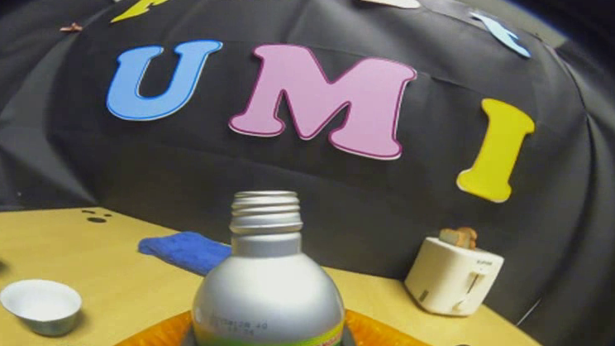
What's the range from the camera to the point at (145,272)? Roughly is fine.
Around 11 inches.
From the camera, how far is the point at (244,105)? Roughly is fine.
Around 20 inches.
What's the depth of the point at (343,163) in this frame? Roughly is fine.
Around 20 inches.
